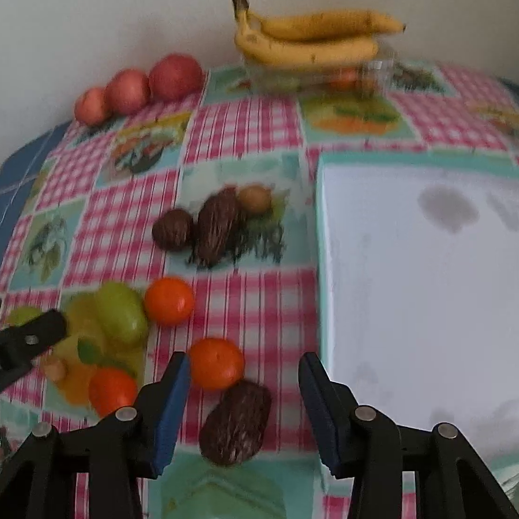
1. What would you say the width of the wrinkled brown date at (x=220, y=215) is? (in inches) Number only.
1.2
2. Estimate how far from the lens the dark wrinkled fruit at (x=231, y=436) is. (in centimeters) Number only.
14.6
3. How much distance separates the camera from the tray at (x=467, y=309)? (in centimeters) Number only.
15.9
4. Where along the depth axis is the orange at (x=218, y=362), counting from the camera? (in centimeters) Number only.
16.6
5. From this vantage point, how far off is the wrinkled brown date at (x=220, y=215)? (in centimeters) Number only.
21.0
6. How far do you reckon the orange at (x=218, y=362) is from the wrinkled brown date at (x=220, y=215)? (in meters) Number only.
0.106
